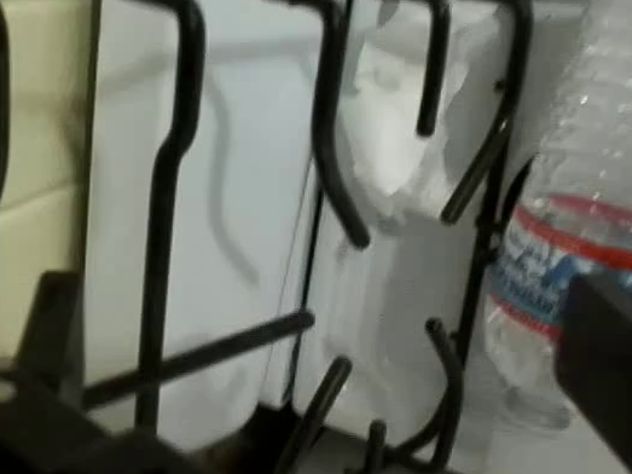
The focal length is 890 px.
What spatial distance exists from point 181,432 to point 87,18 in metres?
0.199

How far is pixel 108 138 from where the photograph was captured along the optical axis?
1.147ft

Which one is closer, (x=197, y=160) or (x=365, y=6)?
(x=197, y=160)

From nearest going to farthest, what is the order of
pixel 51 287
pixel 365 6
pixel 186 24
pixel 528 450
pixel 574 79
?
1. pixel 51 287
2. pixel 186 24
3. pixel 574 79
4. pixel 365 6
5. pixel 528 450

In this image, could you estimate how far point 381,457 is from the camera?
46.1 cm

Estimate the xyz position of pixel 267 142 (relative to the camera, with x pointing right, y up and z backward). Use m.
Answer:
(-0.022, 0.043, -0.398)

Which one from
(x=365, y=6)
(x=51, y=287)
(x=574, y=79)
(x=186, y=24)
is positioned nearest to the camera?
(x=51, y=287)

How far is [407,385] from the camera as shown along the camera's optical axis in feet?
1.528

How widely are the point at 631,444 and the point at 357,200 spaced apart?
0.301m

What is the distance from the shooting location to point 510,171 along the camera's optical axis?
1.378 feet

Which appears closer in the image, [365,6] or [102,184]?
[102,184]

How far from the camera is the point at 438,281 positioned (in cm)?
44.6

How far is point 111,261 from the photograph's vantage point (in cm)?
36.5

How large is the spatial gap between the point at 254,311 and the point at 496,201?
12.3 centimetres

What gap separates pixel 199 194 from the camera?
372mm

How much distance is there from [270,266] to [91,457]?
34.4 cm

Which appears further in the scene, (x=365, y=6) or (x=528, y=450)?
(x=528, y=450)

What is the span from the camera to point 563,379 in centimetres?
17.0

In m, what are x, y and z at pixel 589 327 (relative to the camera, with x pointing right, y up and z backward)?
(0.045, -0.015, -0.161)

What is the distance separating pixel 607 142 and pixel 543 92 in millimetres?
65

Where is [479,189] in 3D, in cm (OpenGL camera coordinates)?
(7.2, 2.2, -42.5)

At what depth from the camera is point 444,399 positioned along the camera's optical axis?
1.496 ft

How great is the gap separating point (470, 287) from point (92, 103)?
0.652 feet
